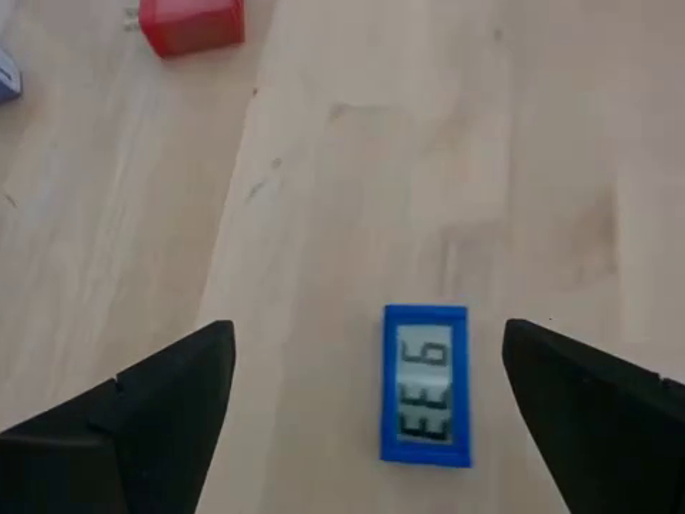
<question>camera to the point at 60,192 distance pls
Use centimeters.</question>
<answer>approx. 26.1 centimeters</answer>
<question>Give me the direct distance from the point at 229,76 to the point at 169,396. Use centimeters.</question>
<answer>approx. 24.8 centimeters</answer>
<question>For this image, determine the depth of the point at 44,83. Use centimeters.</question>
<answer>approx. 29.4 centimeters</answer>
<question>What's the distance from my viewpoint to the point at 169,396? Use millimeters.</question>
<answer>approx. 71 millimeters</answer>
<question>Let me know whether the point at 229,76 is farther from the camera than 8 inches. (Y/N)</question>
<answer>Y</answer>
